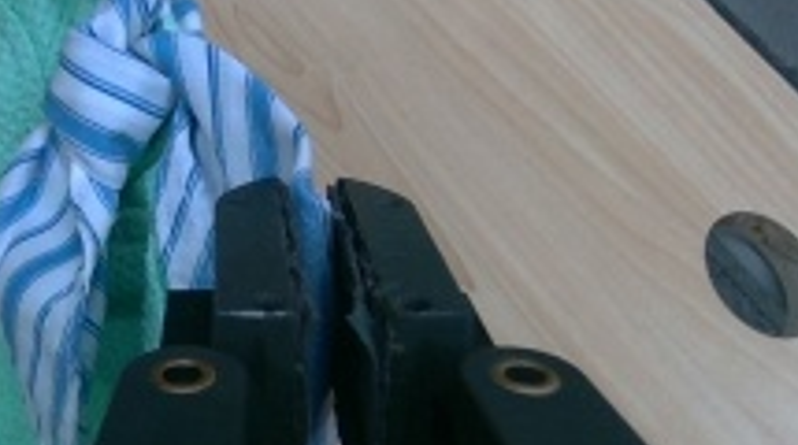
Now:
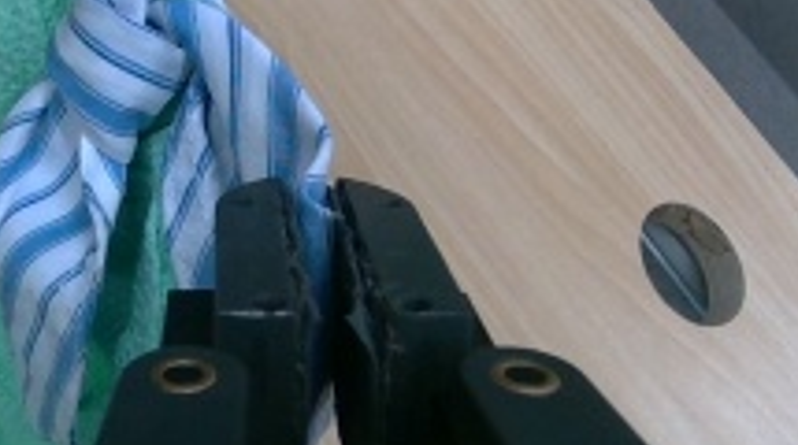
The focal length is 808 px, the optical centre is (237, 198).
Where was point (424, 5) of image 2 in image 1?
[469, 28]
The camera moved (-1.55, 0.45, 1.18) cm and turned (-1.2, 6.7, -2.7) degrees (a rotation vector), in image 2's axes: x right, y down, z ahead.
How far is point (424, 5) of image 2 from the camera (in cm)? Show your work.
Same point in image 1: (469, 28)
Lens distortion: small
Corrected for the turn = (469, 28) rotated by (1.2, -6.7, 2.7) degrees = (378, 24)
Shift in x = 378 − 424 = -46 px
Pixels from centre = 378 − 237 = 141 px
Depth = (focal length × move right − pixels from centre × move ahead) / shift = (808 × (-1.55) − 141 × 1.18) / (-46) = (-1252.4 − 166.38) / (-46) = -1418.78 / (-46) = 30.8 cm
